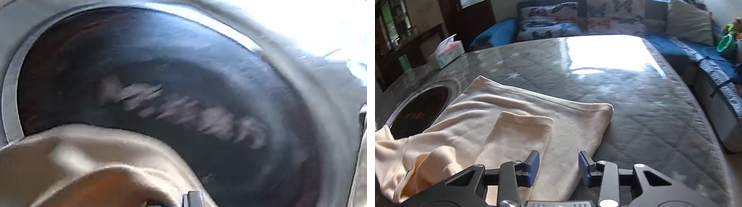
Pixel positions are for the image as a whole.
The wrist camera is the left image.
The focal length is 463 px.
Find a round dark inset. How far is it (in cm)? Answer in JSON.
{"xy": [147, 88], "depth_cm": 30.8}
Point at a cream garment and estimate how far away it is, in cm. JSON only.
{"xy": [85, 170], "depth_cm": 18.5}
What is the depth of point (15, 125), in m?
0.246
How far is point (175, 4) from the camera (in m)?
0.398
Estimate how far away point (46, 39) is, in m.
0.308
